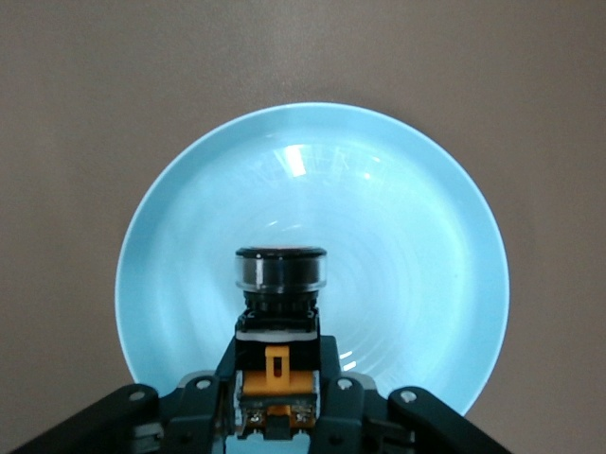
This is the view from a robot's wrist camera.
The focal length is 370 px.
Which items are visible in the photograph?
A light blue plate or shallow bowl, and a black gripper with orange and clear parts
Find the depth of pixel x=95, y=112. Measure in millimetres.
179
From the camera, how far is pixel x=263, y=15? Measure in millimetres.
179
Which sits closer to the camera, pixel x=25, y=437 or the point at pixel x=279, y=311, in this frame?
point at pixel x=279, y=311
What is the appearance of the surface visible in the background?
A plain, brownish-grey surface
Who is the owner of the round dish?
The owner of the dish cannot be determined from the photograph.
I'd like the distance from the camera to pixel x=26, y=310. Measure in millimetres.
186
